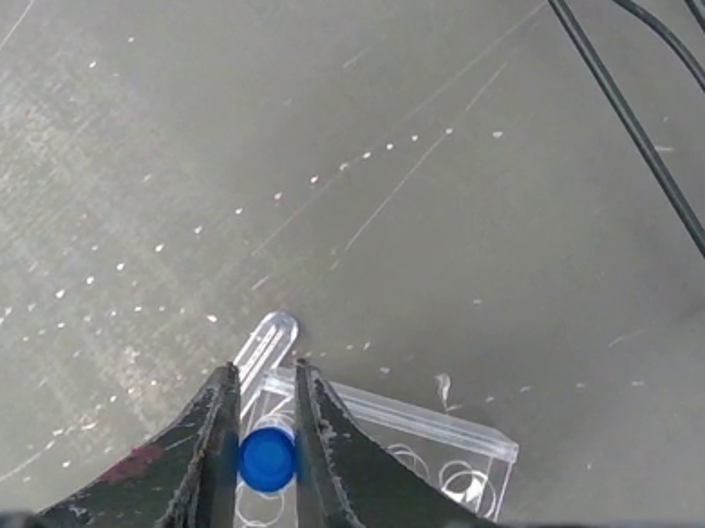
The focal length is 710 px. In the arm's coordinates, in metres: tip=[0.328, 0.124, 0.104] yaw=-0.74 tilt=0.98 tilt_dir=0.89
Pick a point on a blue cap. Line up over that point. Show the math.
Blue cap: pixel (268, 460)
Where the gripper would land: (295, 379)
Gap right in the image ≈ 0.002 m
Gap up in the image ≈ -0.014 m
Image right, in the arm's axes = (cos(yaw), sin(yaw)) = (cos(-0.74), sin(-0.74)) = (0.738, -0.674)
Image up, in the arm's axes = (-sin(yaw), cos(yaw)) = (0.674, 0.738)
Move = gap right * image right + gap up * image up = 0.002 * (0.738, -0.674) + (-0.014) * (0.674, 0.738) = (-0.008, -0.012) m
New position = tip + move = (0.328, 0.124) + (-0.008, -0.012) = (0.320, 0.112) m
Distance to move = sqrt((-0.008)^2 + (-0.012)^2) = 0.014 m
Already lined up (within 0.02 m)? 0.014 < 0.02, so yes
